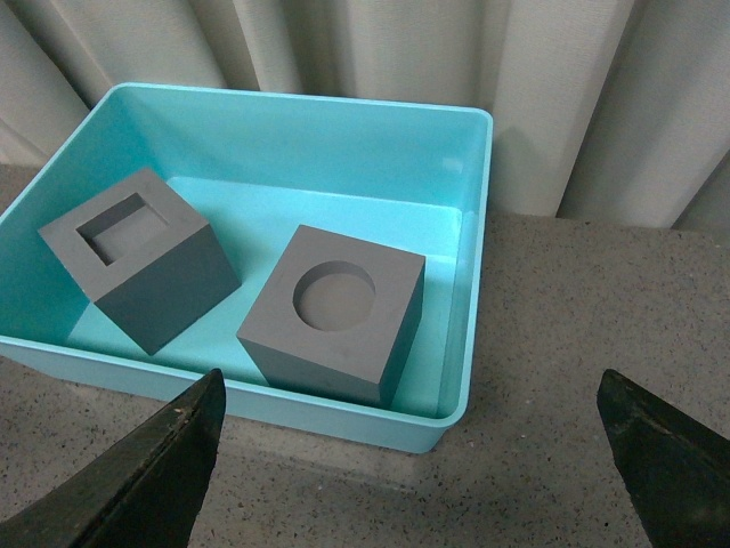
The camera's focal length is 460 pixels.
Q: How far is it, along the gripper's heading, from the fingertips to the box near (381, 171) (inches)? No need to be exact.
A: 13 inches.
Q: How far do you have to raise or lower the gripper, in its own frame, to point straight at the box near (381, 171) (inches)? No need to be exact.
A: Down: 2 inches.
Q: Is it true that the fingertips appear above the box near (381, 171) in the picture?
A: No.
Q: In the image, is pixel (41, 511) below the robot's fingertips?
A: Yes.
